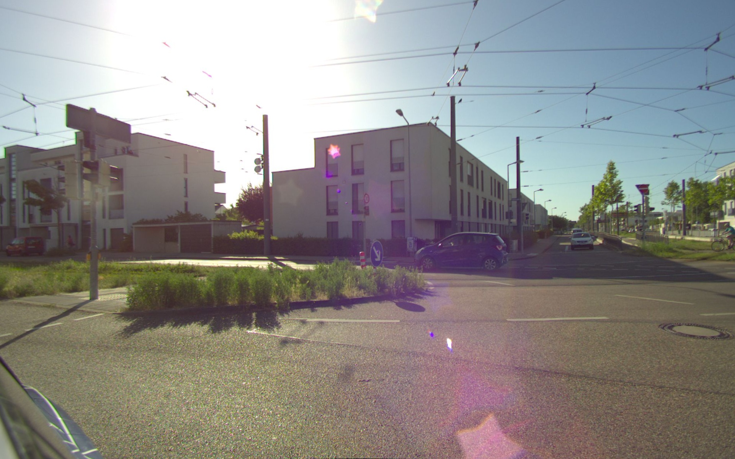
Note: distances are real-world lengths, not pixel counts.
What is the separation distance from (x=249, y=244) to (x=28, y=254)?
22440 millimetres

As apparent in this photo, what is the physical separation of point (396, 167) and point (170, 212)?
28.5 meters

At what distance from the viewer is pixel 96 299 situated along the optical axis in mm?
9096

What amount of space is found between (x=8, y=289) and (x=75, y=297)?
5.21 feet

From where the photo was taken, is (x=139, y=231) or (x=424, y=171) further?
(x=139, y=231)

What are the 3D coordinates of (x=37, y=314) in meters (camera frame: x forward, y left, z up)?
(7.37, 6.26, -1.63)

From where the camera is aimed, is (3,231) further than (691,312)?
Yes

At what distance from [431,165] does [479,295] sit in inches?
769

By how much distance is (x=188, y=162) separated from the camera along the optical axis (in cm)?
4731

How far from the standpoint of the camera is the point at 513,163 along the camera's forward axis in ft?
101

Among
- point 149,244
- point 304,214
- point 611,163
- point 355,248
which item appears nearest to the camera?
point 355,248

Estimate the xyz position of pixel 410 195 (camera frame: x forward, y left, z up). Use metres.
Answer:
(27.32, -3.48, 2.29)

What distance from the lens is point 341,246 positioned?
25.1 m

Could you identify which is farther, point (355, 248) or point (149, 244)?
point (149, 244)

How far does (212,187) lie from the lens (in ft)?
167

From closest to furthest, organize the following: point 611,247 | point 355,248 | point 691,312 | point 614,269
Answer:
point 691,312 → point 614,269 → point 355,248 → point 611,247

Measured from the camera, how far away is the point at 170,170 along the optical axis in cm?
4505

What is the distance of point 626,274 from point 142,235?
37.8 metres

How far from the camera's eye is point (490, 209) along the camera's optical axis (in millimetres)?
47798

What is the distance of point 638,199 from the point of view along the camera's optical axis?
2605 centimetres

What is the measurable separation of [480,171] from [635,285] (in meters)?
33.4

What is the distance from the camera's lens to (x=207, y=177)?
164 ft

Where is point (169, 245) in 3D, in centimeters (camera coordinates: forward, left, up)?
(3864, 1945, -172)
